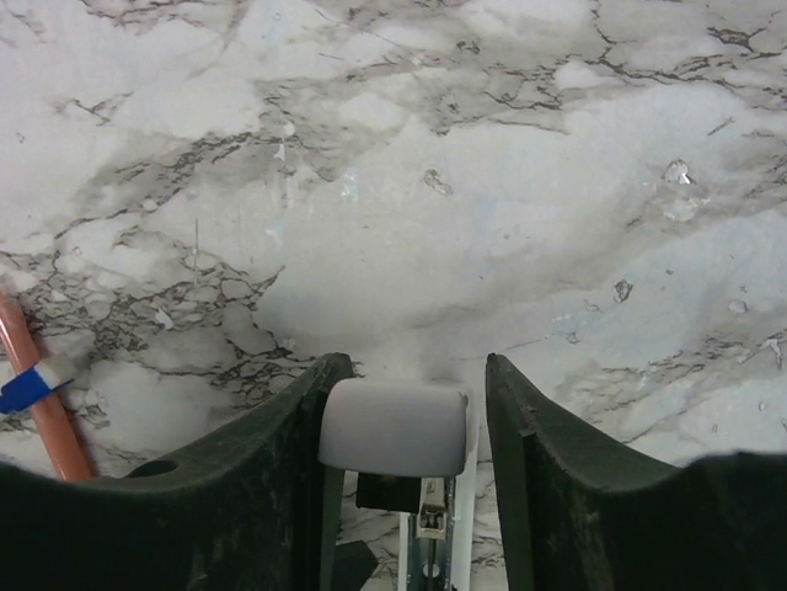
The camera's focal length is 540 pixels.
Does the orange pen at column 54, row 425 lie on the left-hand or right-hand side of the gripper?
left
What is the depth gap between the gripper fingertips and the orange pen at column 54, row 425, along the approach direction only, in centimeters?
2.4 centimeters more.
